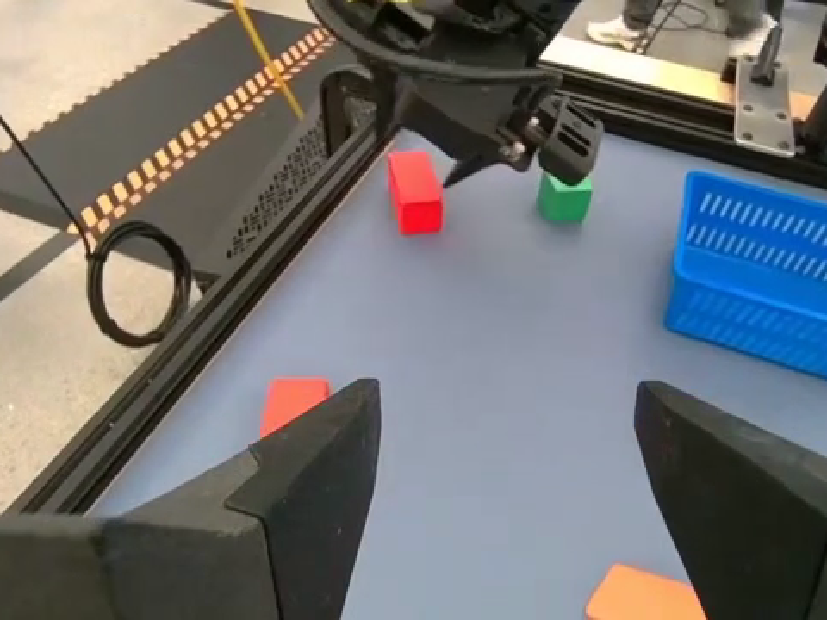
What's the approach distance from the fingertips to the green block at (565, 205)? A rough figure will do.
32 centimetres

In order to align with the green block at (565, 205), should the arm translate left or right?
right

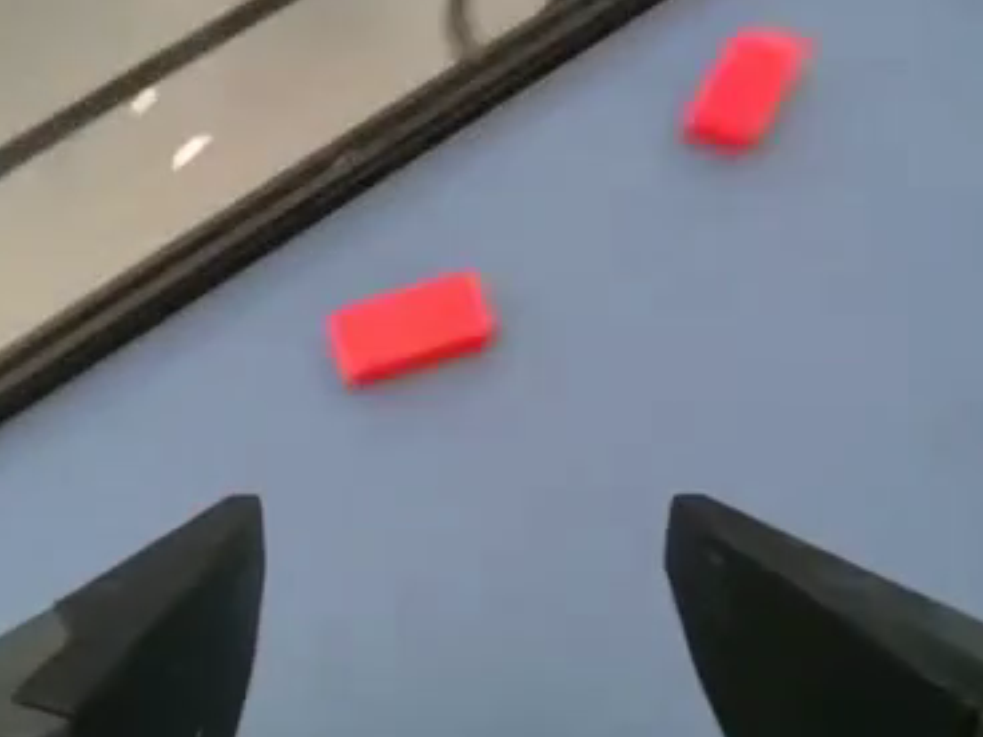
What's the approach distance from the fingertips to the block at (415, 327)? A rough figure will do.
25 centimetres

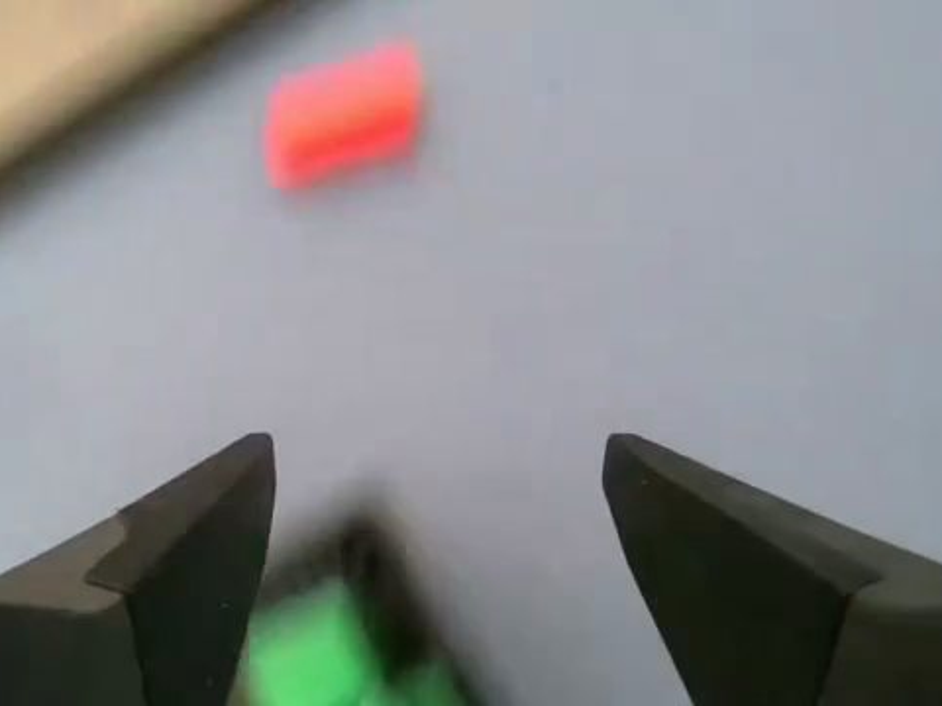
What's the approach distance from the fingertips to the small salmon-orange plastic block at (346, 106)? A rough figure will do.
20 centimetres

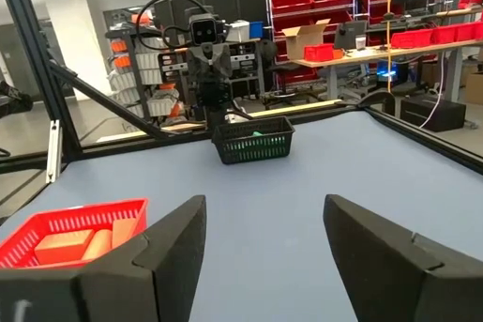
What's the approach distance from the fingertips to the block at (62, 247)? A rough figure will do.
18 centimetres

